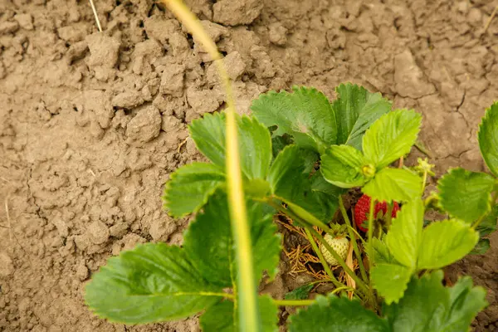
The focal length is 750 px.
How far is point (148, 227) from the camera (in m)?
0.497
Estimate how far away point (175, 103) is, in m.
0.518
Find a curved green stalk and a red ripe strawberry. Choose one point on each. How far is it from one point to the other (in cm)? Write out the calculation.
Curved green stalk: pixel (353, 239), depth ≈ 48.0 cm
Red ripe strawberry: pixel (366, 209), depth ≈ 49.1 cm
Offset across the image ≈ 2.1 cm
Depth offset = 49.1 - 48.0 = 1.1 cm
Total distance = sqrt(offset across the image^2 + depth offset^2) = sqrt(2.1^2 + 1.1^2) = 2.4 cm
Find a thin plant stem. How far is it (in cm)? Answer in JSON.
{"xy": [371, 248], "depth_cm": 45.9}
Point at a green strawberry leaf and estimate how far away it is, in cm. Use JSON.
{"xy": [181, 268], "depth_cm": 41.5}
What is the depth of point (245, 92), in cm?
51.8
